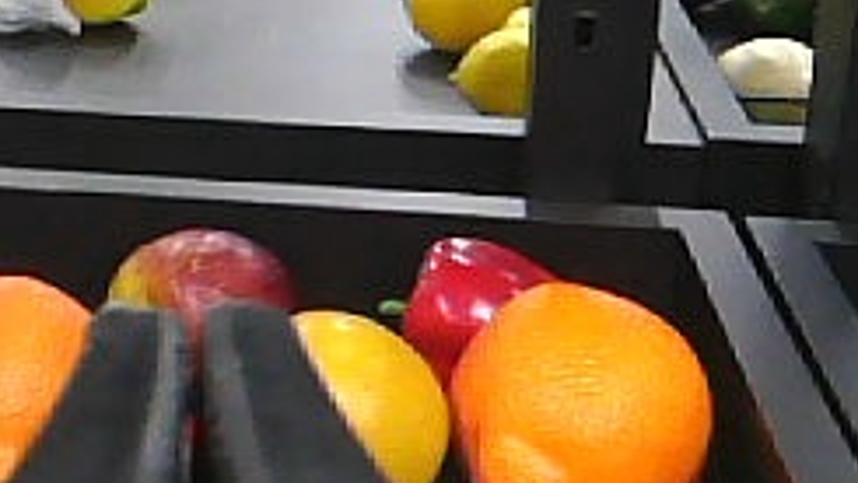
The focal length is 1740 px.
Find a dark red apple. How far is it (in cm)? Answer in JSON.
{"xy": [190, 267], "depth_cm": 70.3}
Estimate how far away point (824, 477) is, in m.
0.561
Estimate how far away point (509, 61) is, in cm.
102.7
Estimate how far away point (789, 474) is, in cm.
56.5
